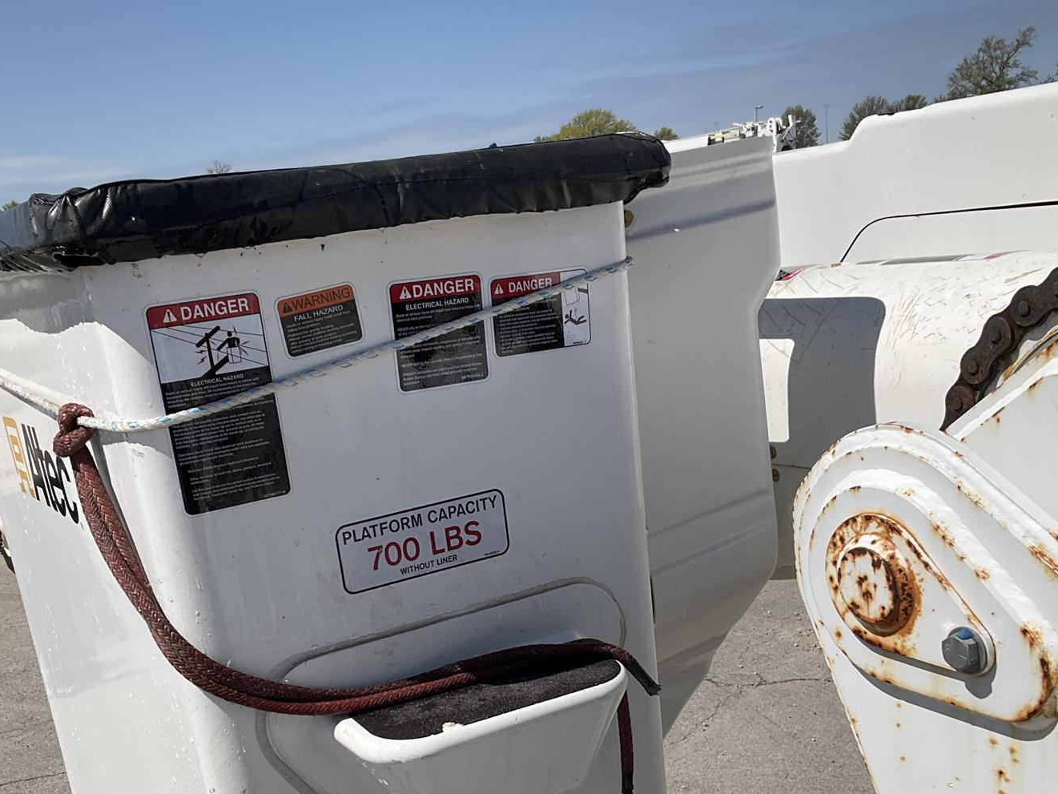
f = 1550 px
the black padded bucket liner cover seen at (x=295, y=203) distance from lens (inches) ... 62.1
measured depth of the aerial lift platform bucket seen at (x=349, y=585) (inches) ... 66.9
